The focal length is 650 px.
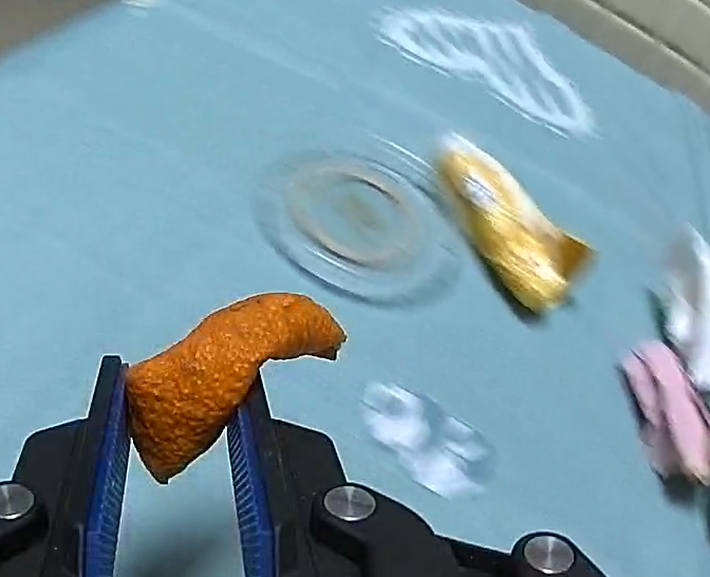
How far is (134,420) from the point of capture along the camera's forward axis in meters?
0.101

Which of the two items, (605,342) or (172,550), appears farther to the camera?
(605,342)

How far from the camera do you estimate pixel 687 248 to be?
0.284 meters

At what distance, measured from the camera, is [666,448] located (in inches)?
9.58

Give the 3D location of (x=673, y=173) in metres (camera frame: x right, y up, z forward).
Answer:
(0.230, 0.072, 0.417)

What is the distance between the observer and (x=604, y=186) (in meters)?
0.369

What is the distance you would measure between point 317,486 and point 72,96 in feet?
0.814

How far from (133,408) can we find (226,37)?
288 mm

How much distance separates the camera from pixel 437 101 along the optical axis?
0.363 meters

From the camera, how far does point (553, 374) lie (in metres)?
0.260

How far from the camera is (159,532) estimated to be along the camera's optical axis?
16.9cm

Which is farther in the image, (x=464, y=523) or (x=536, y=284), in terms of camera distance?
(x=536, y=284)

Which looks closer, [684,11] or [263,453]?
[263,453]

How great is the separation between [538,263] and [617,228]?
10.3 cm

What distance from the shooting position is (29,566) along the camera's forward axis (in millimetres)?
64

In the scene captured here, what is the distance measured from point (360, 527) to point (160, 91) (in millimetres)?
264

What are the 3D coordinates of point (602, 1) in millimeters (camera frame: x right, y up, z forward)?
(274, 280, 598)

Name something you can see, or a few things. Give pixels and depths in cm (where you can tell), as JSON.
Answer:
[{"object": "small clear scrap", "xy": [425, 431]}, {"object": "curled orange peel", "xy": [213, 384], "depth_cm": 10.1}]
